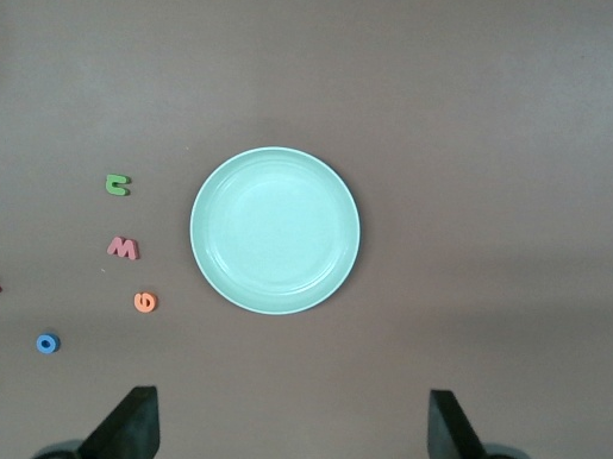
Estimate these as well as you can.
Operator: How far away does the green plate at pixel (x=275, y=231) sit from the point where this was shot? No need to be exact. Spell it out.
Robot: fifty-six centimetres
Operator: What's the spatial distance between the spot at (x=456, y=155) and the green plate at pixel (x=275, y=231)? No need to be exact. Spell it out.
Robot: twenty-three centimetres
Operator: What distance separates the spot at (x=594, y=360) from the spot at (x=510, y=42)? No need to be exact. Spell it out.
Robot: forty-one centimetres
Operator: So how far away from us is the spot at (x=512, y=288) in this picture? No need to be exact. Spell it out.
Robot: fifty-six centimetres
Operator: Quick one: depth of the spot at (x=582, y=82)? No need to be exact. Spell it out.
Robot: fifty-one centimetres
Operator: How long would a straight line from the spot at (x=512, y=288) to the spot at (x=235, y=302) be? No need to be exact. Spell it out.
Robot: thirty-four centimetres
